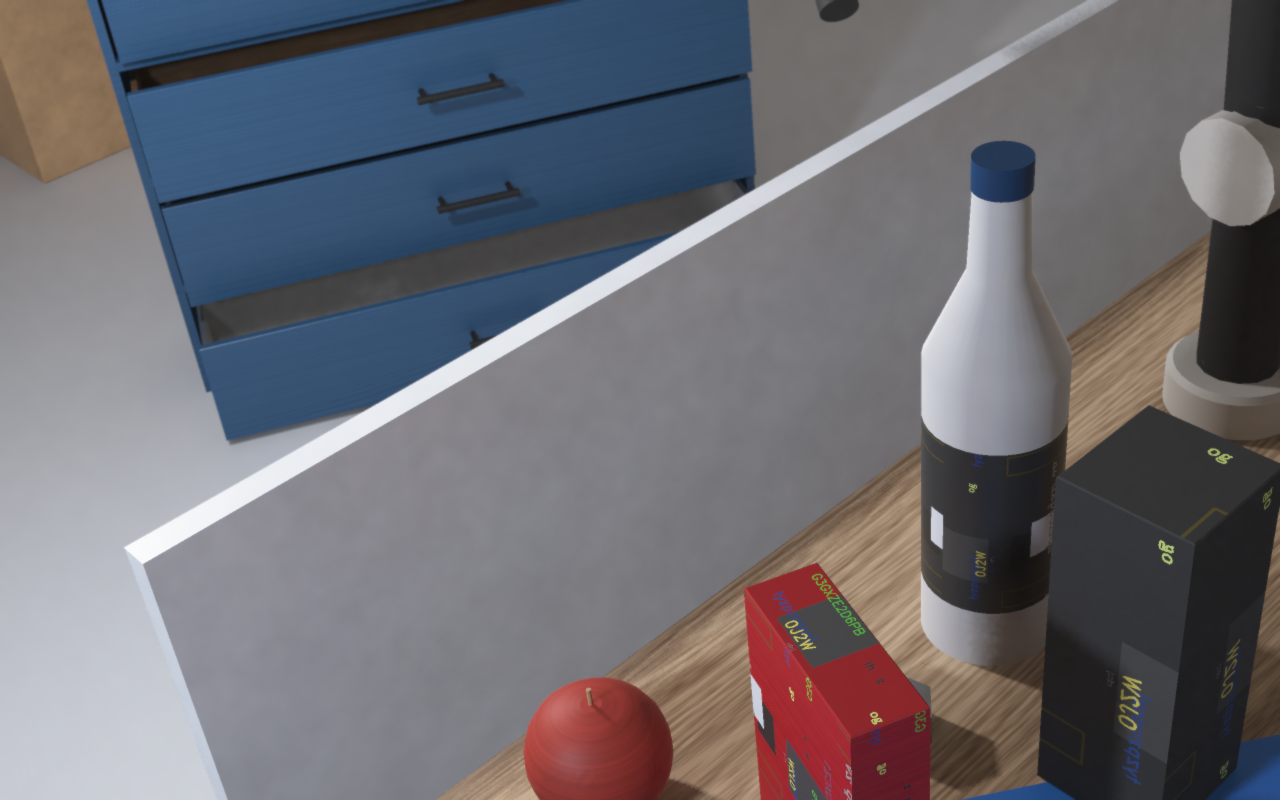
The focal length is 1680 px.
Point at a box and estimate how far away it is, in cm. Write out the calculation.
Location: (1154, 611)
Edges: (1048, 598), (1261, 611)
Span in pixels = √((1261 − 1048)² + (611 − 598)²) = 213 px
Actual span ≈ 10.0 cm
Distance from the camera = focal length × actual span / span in pixels = 1680 × 10.0 / 213 = 78.9 cm
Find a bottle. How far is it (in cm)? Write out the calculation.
Location: (992, 431)
Edges: (921, 403), (1068, 403)
Span in pixels = 1068 − 921 = 147 px
Actual span ≈ 7.4 cm
Distance from the camera = focal length × actual span / span in pixels = 1680 × 7.4 / 147 = 84.6 cm
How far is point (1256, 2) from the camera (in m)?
0.93
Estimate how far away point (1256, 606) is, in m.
0.79
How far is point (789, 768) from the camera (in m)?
0.77
